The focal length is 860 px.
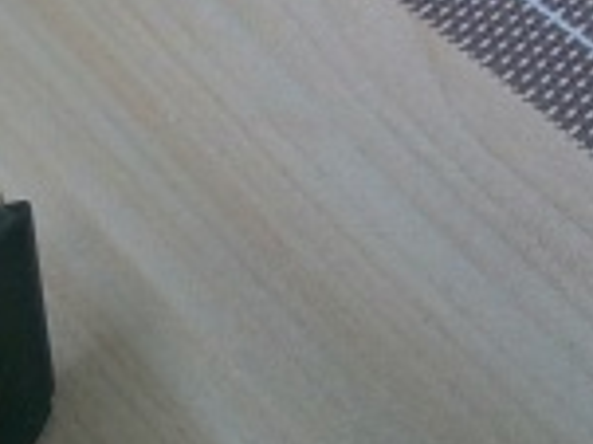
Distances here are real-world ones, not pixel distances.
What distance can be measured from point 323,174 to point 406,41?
23 mm

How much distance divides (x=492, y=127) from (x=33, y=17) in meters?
0.07

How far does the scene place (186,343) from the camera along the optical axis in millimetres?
103

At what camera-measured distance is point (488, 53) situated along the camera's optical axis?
114 millimetres

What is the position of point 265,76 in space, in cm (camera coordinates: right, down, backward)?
(-0.4, -2.0, -11.6)

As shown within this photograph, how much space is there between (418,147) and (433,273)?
1.7cm

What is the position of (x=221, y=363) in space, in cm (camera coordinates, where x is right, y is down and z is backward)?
(-0.8, 1.6, -10.1)

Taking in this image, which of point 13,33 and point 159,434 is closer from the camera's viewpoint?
point 159,434

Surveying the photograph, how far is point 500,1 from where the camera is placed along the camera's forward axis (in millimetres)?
117

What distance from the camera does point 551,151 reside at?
0.352ft

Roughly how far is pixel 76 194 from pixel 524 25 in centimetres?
6.4

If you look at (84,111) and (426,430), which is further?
(84,111)

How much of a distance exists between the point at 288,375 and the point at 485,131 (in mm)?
40

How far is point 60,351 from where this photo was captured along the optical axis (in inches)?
4.10

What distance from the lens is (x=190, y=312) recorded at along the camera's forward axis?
104mm

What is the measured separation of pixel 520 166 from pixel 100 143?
0.179ft

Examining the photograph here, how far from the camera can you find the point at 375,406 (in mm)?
97

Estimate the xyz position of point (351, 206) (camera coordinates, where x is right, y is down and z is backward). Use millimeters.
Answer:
(7, -2, -107)

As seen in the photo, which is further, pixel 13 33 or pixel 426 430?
pixel 13 33

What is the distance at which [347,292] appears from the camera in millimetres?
103

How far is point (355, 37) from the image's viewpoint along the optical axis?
117 mm
